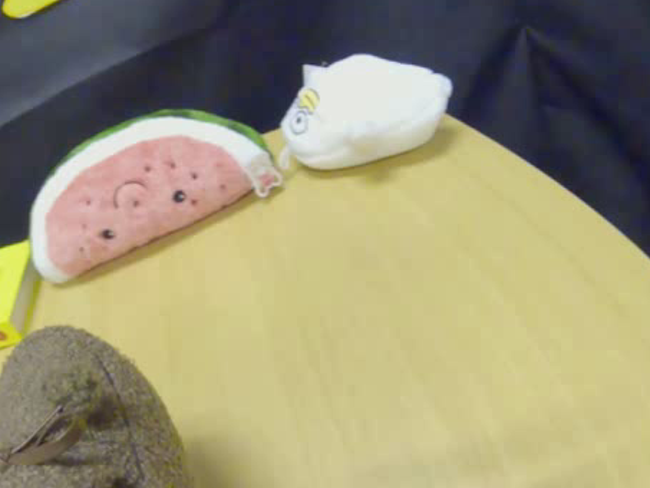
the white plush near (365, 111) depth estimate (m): 0.480
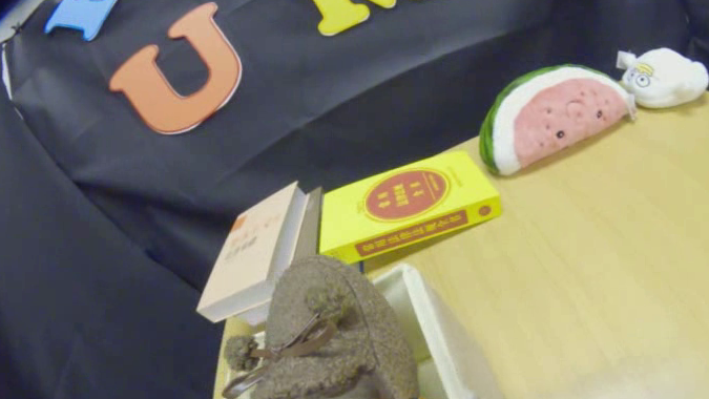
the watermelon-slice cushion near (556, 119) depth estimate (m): 0.448
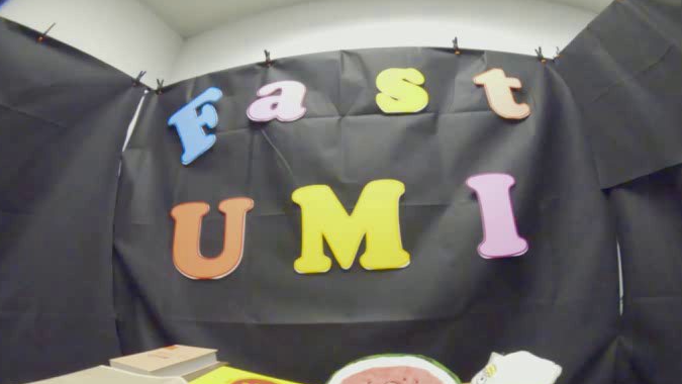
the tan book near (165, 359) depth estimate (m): 0.626
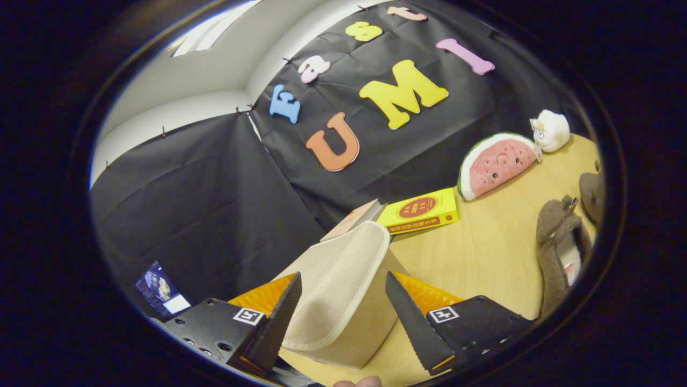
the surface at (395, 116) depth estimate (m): 0.709
